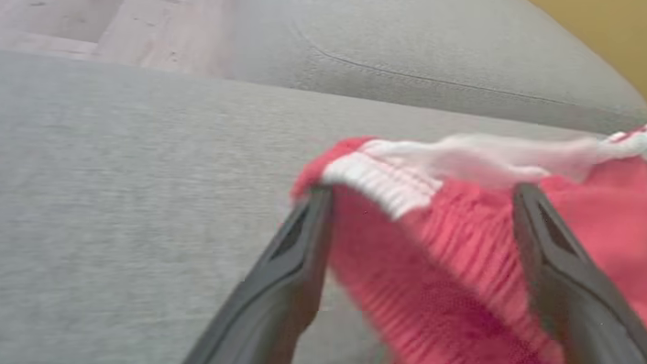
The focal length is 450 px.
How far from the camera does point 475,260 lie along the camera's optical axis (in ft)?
0.313

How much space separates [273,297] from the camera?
8.0 centimetres

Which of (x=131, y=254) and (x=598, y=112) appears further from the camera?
(x=598, y=112)

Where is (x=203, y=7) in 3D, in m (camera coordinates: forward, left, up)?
(1.292, 0.320, 0.477)

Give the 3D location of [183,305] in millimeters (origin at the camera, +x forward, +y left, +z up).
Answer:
(150, 42, -38)

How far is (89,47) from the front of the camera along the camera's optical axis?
1003mm

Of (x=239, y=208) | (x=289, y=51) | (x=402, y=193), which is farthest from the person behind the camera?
(x=289, y=51)

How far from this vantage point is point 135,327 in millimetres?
142

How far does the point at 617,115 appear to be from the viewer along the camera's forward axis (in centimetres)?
53.6

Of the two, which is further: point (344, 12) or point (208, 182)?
point (344, 12)

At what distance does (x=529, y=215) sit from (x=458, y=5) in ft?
1.940

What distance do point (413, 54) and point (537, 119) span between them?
0.586ft

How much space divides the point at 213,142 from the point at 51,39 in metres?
0.946

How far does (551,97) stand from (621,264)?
0.463 m

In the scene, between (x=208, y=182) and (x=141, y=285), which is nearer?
(x=141, y=285)

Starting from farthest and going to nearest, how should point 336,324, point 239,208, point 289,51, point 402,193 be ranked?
1. point 289,51
2. point 239,208
3. point 336,324
4. point 402,193

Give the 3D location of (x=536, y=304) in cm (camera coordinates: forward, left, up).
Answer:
(8.1, -4.1, -2.4)

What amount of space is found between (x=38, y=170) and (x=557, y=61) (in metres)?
0.577

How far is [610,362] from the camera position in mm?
59

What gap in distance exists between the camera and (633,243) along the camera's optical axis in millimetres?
110

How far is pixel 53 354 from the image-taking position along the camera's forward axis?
134 millimetres

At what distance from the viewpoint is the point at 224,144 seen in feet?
0.729
